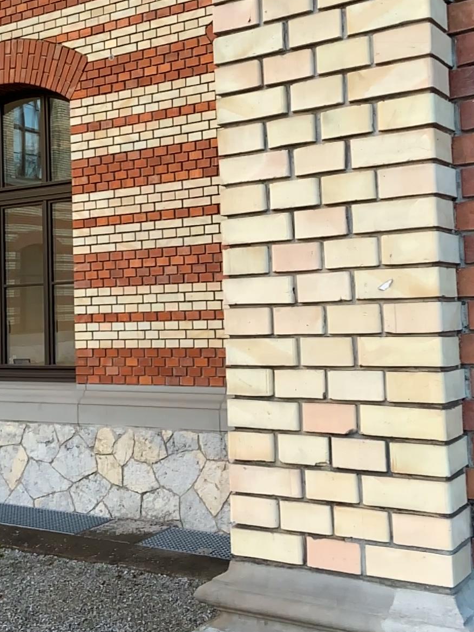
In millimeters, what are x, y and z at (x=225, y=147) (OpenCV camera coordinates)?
(-26, -387, 1950)

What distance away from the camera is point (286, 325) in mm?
1874

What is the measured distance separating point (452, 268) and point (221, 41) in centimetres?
74

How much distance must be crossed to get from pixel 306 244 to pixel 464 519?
651 millimetres

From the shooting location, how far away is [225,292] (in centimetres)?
197

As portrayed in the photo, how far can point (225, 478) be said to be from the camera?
78.2 inches

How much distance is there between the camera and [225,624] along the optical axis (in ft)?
6.30

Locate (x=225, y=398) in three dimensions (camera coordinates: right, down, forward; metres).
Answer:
(-0.03, 0.19, 1.97)

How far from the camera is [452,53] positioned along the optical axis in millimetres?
1782

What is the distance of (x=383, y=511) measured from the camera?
177 cm

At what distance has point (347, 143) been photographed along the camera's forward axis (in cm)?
178

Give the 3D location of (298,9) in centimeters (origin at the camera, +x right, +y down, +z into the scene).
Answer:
(13, -67, 183)

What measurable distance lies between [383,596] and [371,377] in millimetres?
431

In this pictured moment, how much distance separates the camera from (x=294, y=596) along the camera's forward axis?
1.83m

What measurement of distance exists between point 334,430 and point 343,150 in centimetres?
59

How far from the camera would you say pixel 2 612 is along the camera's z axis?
4621 millimetres
